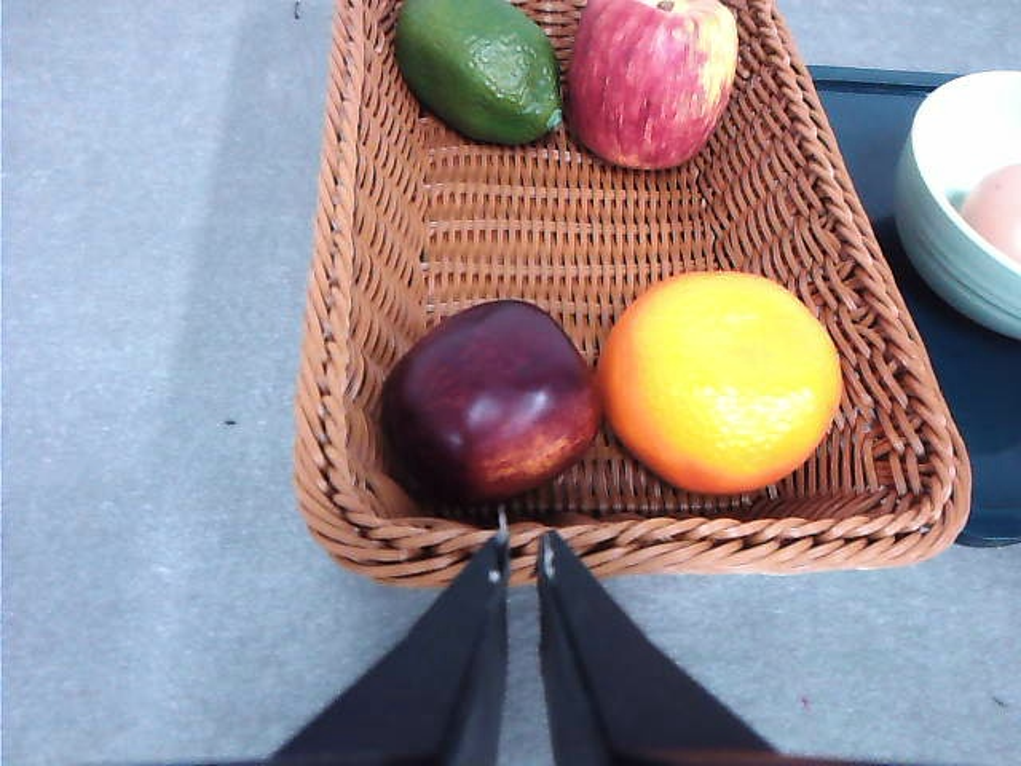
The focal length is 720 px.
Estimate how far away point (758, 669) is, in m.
0.243
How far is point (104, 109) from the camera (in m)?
0.340
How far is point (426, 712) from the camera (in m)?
0.075
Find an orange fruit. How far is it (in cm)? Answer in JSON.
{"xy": [718, 382], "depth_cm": 21.5}
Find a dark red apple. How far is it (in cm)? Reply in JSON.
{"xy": [487, 401], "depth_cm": 20.5}
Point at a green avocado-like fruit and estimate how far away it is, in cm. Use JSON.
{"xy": [476, 67], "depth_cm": 30.0}
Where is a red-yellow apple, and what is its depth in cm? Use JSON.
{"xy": [653, 82], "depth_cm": 28.9}
